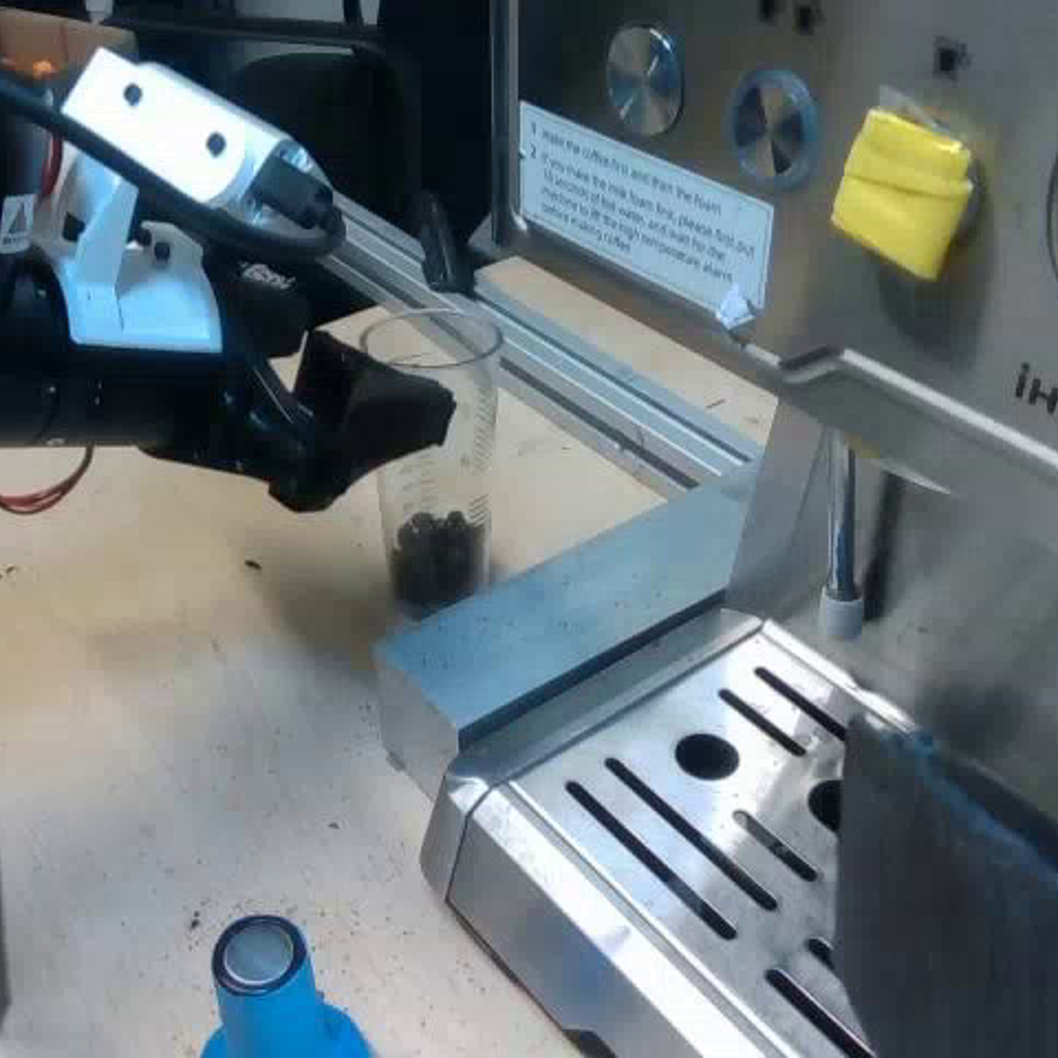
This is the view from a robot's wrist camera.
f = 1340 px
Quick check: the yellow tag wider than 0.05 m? No.
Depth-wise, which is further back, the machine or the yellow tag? machine
